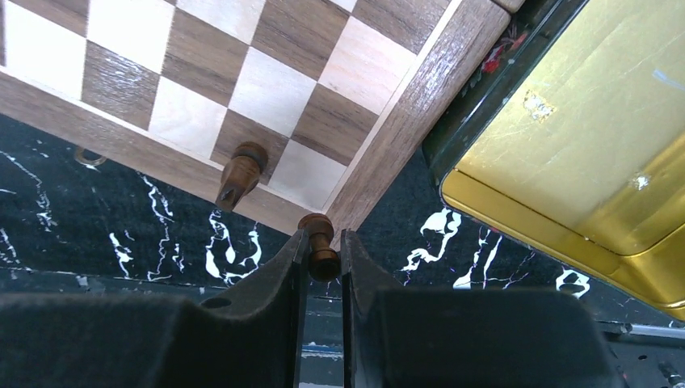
Input: What's the range from the camera to pixel (538,58)?
Output: Approx. 4 inches.
Input: Check whether the distance from the camera to pixel (338,154) is below 3.4 inches.
Output: No.
Input: I'm checking: pixel (211,144) further than 3.4 inches from the camera?
Output: Yes.
Input: What's the camera depth reading for pixel (325,36)?
Output: Approx. 5 inches.
Input: Tell me which of pixel (461,109) and pixel (98,288) sits nearer to the lens.
Output: Pixel (461,109).
